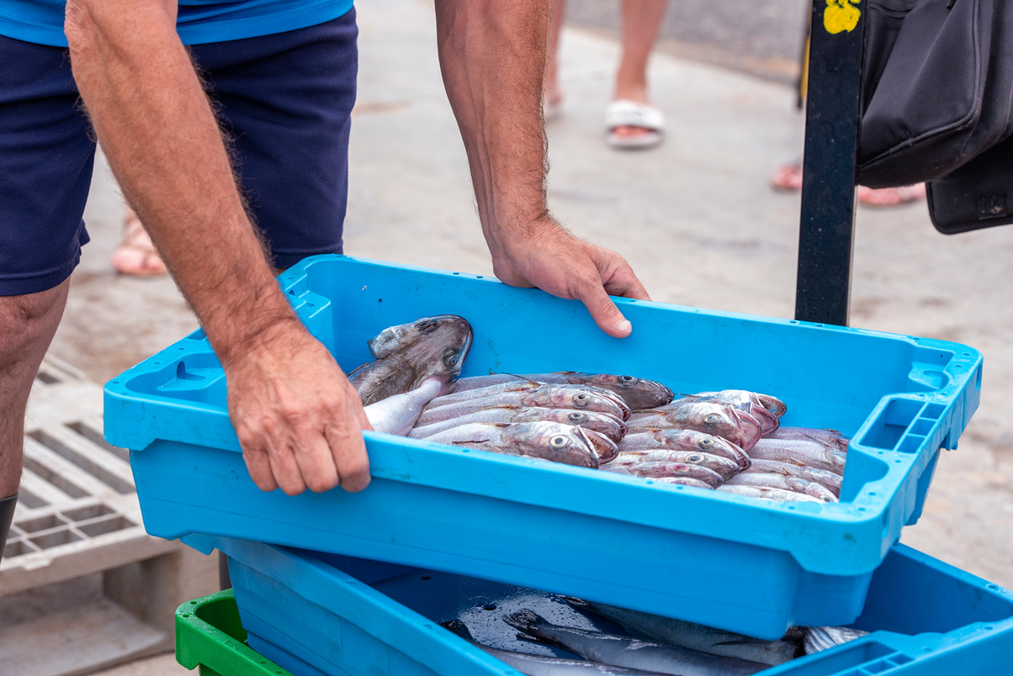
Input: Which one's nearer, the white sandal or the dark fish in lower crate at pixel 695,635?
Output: the dark fish in lower crate
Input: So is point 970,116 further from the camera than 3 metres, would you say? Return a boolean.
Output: false
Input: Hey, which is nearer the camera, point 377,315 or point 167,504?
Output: point 167,504
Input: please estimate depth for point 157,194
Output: 1.143 metres
